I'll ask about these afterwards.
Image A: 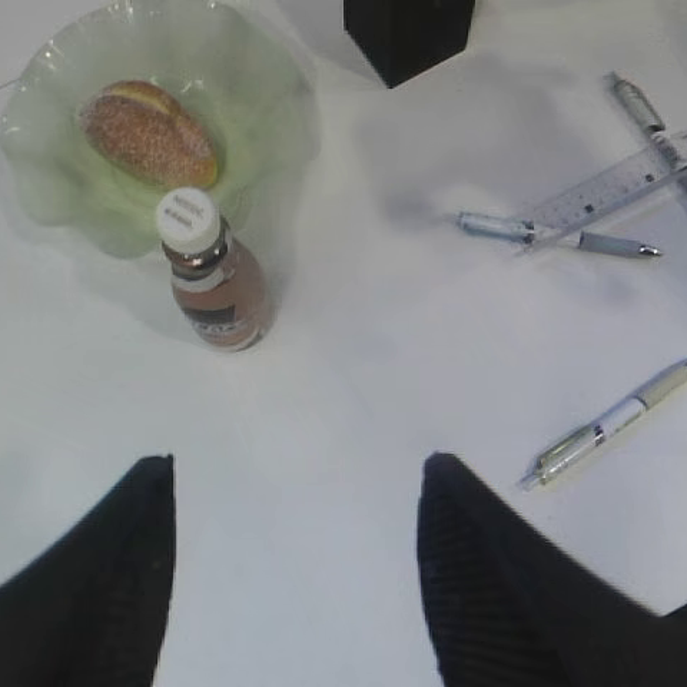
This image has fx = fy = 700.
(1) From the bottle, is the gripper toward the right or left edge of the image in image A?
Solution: right
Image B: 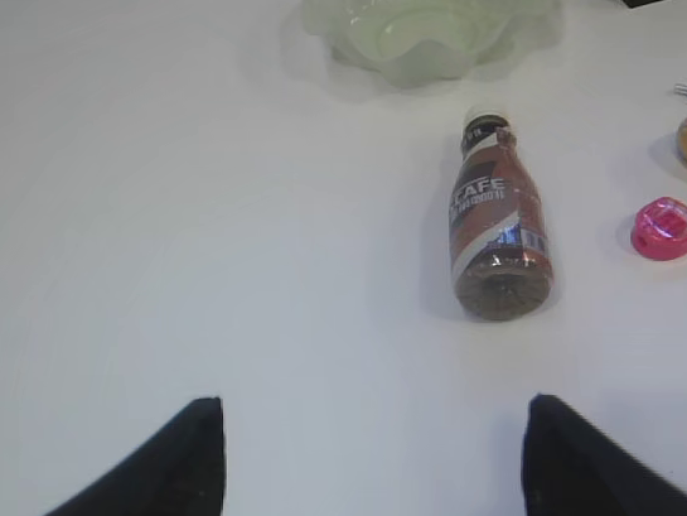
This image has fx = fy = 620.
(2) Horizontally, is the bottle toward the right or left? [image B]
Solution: right
